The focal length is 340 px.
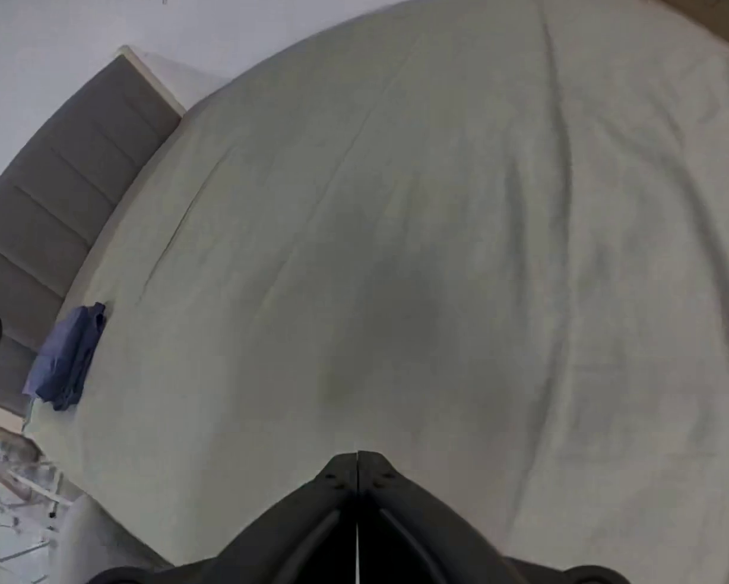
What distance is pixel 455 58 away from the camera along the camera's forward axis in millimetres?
368

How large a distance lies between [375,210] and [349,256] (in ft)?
0.153

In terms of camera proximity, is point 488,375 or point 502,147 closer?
point 488,375

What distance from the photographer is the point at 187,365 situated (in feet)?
0.902

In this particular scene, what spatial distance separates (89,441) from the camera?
29.9 centimetres

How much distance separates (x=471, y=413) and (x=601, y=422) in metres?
0.068

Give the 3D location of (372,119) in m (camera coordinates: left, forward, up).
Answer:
(-0.010, 0.352, 0.195)

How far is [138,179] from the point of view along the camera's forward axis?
815 millimetres

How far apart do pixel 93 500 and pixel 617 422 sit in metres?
0.478

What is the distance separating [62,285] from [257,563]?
37.24 inches

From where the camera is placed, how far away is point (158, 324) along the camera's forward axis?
0.333 meters

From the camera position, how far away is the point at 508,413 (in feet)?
0.500

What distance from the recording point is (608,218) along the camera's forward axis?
17.8 centimetres

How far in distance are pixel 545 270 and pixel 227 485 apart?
250mm

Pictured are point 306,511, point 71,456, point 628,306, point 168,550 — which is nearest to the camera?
point 306,511

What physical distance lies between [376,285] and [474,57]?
0.345 meters

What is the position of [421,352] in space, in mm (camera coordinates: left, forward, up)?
(-33, 191, -34)

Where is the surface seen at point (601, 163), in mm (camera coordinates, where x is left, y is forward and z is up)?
(-173, 199, 97)

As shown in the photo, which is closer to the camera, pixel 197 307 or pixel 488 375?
pixel 488 375

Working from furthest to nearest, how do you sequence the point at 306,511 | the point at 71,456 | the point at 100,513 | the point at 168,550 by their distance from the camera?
1. the point at 71,456
2. the point at 100,513
3. the point at 168,550
4. the point at 306,511

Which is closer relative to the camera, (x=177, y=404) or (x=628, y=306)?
(x=628, y=306)

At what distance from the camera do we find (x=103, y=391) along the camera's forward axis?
334 mm

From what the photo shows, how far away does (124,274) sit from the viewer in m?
0.466
